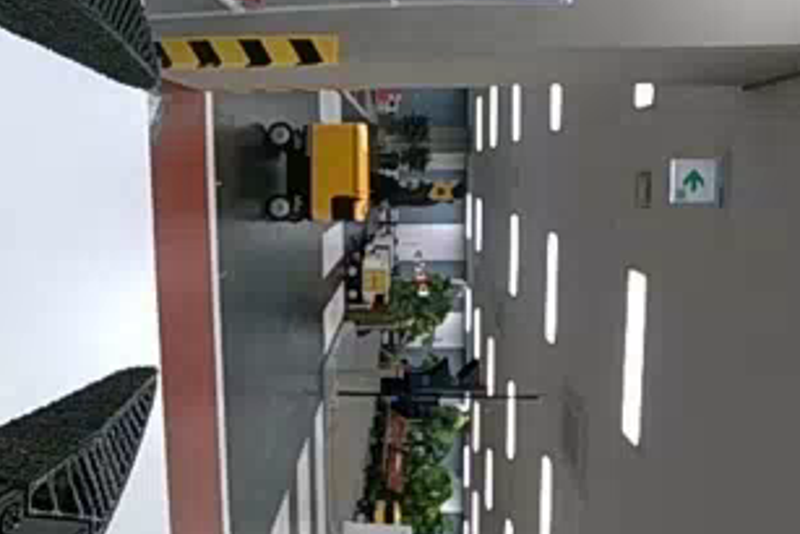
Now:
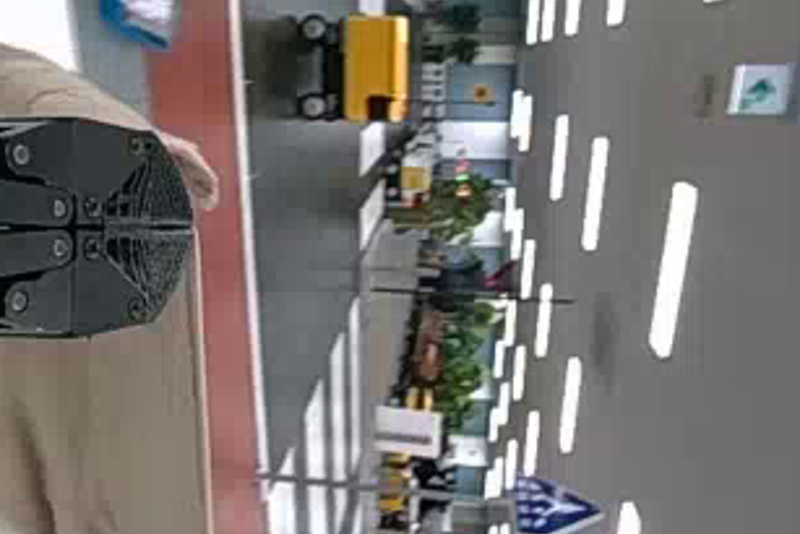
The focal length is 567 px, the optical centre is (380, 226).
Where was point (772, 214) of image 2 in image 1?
[719, 294]
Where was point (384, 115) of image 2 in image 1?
[349, 214]
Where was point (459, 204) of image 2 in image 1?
[420, 304]
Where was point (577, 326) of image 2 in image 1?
[545, 422]
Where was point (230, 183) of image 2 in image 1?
[201, 284]
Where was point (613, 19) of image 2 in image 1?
[554, 125]
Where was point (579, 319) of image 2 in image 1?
[547, 413]
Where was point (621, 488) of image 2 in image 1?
out of view
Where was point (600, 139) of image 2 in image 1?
[551, 234]
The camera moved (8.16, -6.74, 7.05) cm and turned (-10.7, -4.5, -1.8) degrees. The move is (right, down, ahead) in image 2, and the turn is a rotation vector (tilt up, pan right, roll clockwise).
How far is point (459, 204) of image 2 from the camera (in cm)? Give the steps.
Match in image 1: (420, 304)
Lens distortion: small
Without the rotation = (420, 304) rotated by (10.7, 4.5, 1.8) degrees = (464, 200)
Parallax in x = 464 − 459 = 5 px, too small to triangulate
Estimated depth ≈ 937.7 cm
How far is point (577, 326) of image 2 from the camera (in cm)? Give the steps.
Match in image 1: (545, 422)
Lens distortion: small
Without the rotation = (545, 422) rotated by (10.7, 4.5, 1.8) degrees = (581, 318)
Parallax in y = 318 − 326 = -8 px, too small to triangulate
Estimated depth ≈ 702.8 cm
